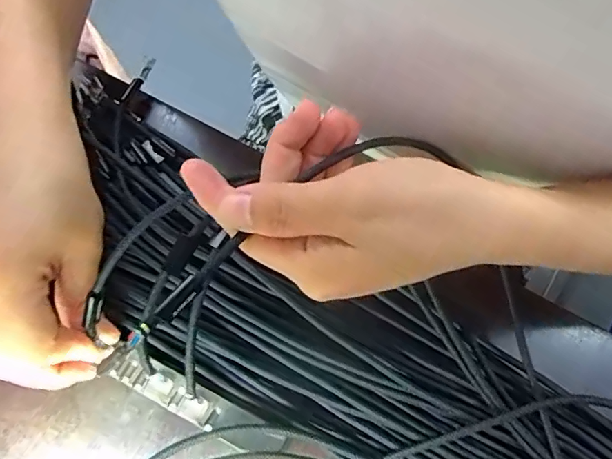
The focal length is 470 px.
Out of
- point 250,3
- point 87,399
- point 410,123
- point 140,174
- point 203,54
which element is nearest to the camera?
point 250,3

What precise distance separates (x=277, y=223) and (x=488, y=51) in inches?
4.47

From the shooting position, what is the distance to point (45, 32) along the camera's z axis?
254 mm

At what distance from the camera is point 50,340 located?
21.0cm

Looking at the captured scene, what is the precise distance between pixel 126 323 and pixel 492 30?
23.2 cm

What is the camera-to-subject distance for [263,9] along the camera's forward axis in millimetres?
217

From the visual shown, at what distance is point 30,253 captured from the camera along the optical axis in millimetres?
216

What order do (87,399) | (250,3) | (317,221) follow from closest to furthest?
(317,221) < (250,3) < (87,399)

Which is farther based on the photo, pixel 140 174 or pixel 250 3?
pixel 140 174

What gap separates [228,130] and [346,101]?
501 mm

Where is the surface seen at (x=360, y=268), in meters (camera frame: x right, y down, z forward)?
(0.020, 0.014, 0.174)

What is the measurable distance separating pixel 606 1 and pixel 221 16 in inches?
24.05

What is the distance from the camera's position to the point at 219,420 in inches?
9.53

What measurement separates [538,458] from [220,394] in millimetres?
164

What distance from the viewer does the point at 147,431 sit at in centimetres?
25.8

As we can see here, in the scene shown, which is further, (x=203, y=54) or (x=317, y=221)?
(x=203, y=54)

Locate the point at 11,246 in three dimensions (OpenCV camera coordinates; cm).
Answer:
(-13.2, 0.7, 21.5)

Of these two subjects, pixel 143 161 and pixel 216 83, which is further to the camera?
pixel 216 83

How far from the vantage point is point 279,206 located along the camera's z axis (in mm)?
176

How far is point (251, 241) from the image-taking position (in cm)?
19.0

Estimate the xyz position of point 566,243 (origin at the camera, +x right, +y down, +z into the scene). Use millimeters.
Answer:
(108, 6, 191)

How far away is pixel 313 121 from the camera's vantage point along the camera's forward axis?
20.3cm

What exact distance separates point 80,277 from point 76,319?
0.073ft
